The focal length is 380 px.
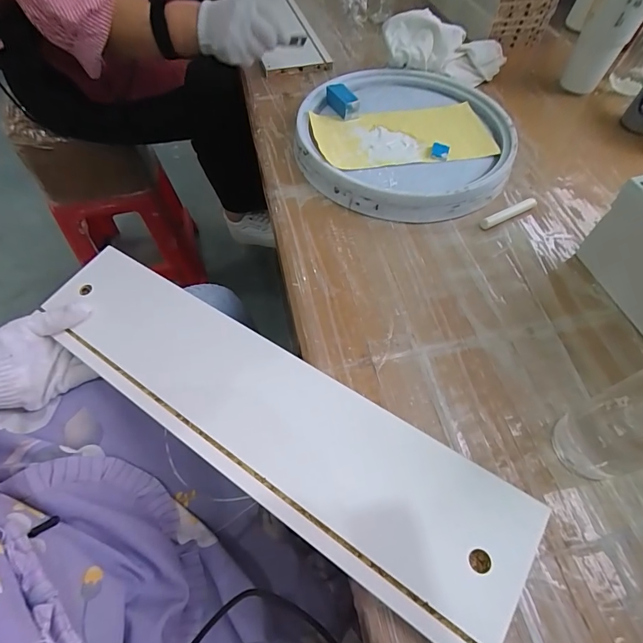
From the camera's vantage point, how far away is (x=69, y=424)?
387 millimetres

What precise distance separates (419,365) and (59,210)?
3.509ft

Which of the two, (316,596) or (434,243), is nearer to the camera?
(316,596)

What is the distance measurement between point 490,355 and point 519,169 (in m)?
0.317

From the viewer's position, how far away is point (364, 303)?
41.6 centimetres

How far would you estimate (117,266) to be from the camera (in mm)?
446

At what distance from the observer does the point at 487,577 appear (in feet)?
0.874

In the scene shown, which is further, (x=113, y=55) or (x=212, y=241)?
(x=212, y=241)

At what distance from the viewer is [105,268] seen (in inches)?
17.54

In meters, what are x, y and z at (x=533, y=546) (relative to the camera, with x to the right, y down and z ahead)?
(0.150, 0.159, 0.271)

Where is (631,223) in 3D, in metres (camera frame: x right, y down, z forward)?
(0.315, -0.099, 0.389)

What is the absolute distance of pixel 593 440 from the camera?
0.924 ft

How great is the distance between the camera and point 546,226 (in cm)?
48.5

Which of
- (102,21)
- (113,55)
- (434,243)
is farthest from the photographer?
(113,55)

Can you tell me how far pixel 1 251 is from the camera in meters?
1.457

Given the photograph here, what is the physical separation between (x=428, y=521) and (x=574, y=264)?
0.351 metres

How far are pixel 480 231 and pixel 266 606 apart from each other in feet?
1.565

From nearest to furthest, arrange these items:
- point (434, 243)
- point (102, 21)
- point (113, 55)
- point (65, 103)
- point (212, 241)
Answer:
point (434, 243) → point (102, 21) → point (113, 55) → point (65, 103) → point (212, 241)

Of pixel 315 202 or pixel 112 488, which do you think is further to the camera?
pixel 315 202

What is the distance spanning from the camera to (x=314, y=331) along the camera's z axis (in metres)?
0.395

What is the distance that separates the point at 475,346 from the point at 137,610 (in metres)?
0.395

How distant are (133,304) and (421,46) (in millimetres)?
604

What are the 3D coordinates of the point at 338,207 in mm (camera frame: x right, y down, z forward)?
(22, -147, 493)
